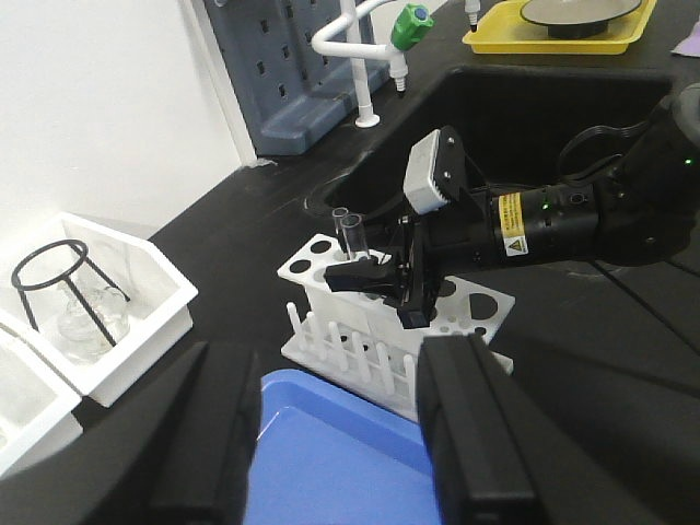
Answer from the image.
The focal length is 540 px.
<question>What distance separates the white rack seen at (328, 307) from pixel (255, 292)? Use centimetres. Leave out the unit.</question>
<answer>18.0</answer>
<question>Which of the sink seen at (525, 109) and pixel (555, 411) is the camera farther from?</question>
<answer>sink seen at (525, 109)</answer>
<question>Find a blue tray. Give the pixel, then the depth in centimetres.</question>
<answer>(328, 470), 47.2 cm</answer>
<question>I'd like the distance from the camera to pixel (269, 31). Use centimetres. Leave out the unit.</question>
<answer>90.9</answer>
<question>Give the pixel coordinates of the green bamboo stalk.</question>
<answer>no green bamboo stalk in view</answer>
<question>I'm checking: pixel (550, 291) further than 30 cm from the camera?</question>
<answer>yep</answer>
